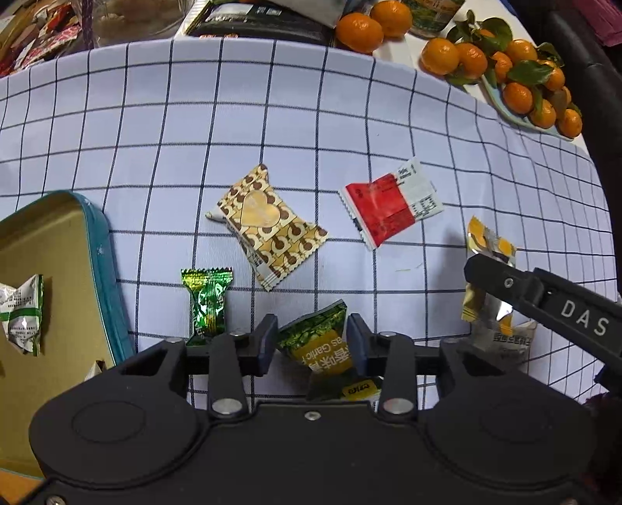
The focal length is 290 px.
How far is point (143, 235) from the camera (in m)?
0.179
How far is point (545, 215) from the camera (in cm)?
24.0
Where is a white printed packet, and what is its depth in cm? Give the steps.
Location: (383, 207)
Opposite edges: (379, 178), (406, 227)
Apparent span = sqrt((406 - 379)^2 + (227 - 178)^2) = 56 px
Actual span: about 4.0 cm
Depth = focal length * actual span / apparent span = 290 * 4.0 / 56 = 20.7 cm
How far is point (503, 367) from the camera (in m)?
0.069
